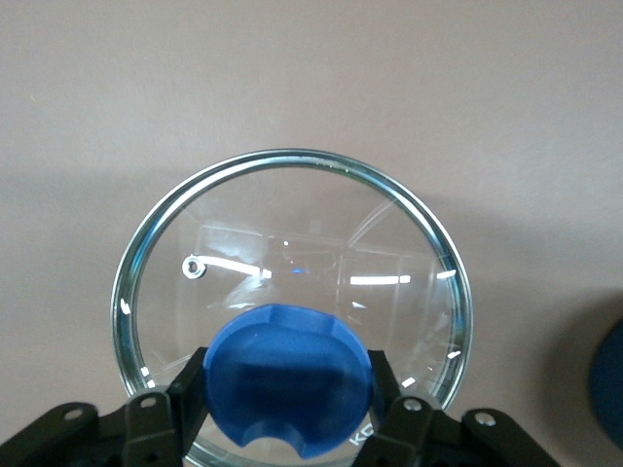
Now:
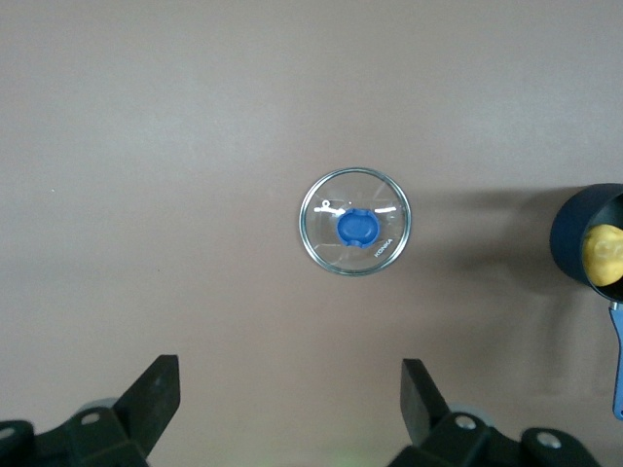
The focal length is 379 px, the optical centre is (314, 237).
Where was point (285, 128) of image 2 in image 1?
[149, 127]
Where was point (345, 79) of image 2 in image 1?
[257, 55]
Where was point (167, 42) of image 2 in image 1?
out of view
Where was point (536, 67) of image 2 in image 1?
[596, 75]
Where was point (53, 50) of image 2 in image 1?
out of view
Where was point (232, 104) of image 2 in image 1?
[64, 75]
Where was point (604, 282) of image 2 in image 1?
out of view
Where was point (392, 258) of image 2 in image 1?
hidden
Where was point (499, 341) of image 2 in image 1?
out of view
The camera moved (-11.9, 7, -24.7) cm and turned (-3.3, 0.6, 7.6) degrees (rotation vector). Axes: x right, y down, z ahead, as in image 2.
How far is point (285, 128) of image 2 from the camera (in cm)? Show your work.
Same point in image 1: (149, 127)
Lens distortion: small
Without the rotation = (149, 127) rotated by (3.3, -0.6, -7.6) degrees = (127, 126)
Shift in x = 127 - 285 = -158 px
Pixels from centre = 127 - 314 = -187 px
Depth = (focal length * move right - pixels from centre * move ahead) / shift = (379 * (-11.9) - (-187) * (-24.7)) / (-158) = (-4510.1 - 4618.9) / (-158) = -9129 / (-158) = 57.8 cm
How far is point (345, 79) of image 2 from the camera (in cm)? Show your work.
Same point in image 1: (257, 55)
Lens distortion: small
Without the rotation = (257, 55) rotated by (3.3, -0.6, -7.6) degrees = (225, 37)
Shift in x = 225 - 345 = -120 px
Pixels from centre = 225 - 314 = -89 px
Depth = (focal length * move right - pixels from centre * move ahead) / shift = (379 * (-11.9) - (-89) * (-24.7)) / (-120) = (-4510.1 - 2198.3) / (-120) = -6708.4 / (-120) = 55.9 cm
